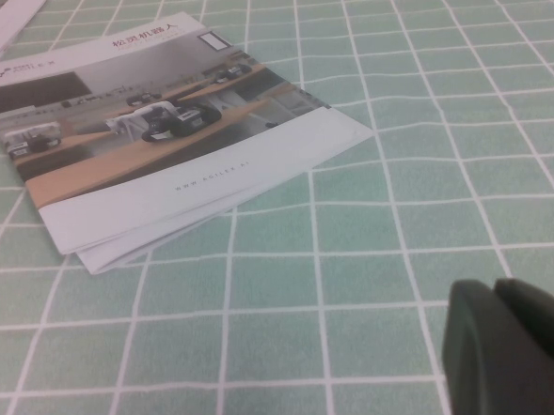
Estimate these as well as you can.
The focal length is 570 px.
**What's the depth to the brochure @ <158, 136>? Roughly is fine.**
41 cm

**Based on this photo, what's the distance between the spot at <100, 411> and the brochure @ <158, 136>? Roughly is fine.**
21 cm

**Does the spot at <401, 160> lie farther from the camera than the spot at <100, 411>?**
yep

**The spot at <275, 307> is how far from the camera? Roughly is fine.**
29 cm

